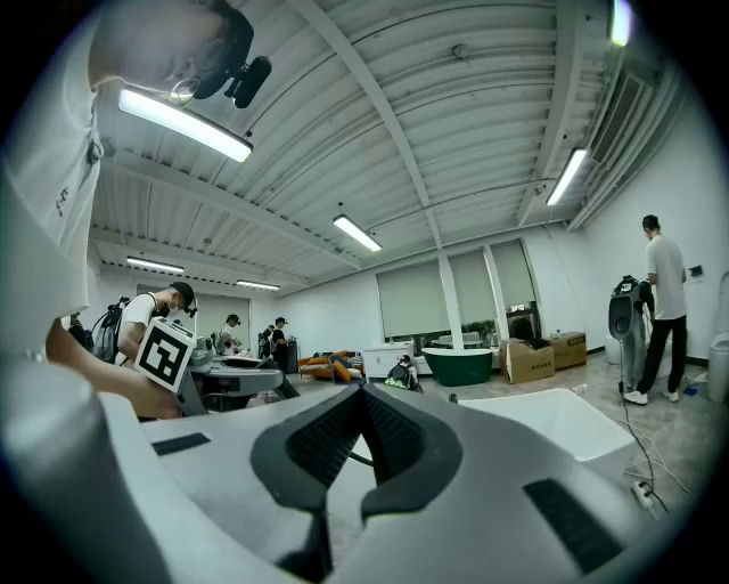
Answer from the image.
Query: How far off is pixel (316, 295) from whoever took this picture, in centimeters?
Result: 473.2
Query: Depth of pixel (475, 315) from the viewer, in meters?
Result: 3.069
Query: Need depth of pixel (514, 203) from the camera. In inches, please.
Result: 83.7
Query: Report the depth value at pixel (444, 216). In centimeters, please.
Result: 252.6
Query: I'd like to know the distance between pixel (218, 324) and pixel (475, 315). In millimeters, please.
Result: 6126
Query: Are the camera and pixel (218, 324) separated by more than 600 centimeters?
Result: no
